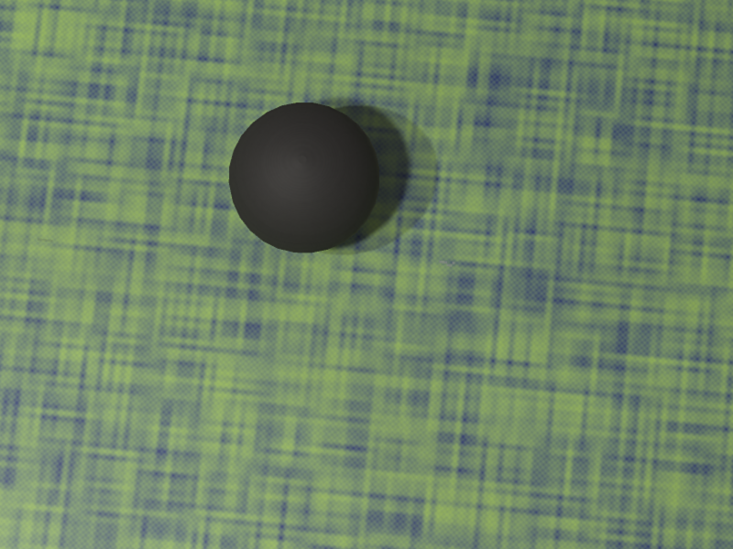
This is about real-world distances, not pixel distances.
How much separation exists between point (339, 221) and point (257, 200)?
0.82 inches

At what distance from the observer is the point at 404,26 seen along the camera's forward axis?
2.175ft

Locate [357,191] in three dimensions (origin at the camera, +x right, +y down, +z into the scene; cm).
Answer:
(-0.2, -2.0, 62.3)

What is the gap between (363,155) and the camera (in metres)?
0.625

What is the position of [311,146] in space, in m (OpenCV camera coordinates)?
(-0.014, -0.031, 0.618)

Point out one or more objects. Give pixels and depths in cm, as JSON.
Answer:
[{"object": "ball", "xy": [304, 177], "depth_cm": 61.6}]

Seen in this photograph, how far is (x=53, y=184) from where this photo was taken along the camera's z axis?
2.148 feet

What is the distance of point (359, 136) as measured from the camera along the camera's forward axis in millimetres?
627

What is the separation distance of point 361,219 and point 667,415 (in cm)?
9.3

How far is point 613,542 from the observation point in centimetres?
63.7

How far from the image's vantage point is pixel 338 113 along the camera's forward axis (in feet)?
2.067

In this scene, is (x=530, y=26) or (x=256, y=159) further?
(x=530, y=26)

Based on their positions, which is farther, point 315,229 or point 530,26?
point 530,26

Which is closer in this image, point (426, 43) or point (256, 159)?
point (256, 159)

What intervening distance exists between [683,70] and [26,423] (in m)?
0.192

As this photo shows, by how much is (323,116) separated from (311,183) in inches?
0.74

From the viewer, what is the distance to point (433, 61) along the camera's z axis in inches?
26.02

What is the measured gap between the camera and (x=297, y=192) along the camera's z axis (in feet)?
2.024
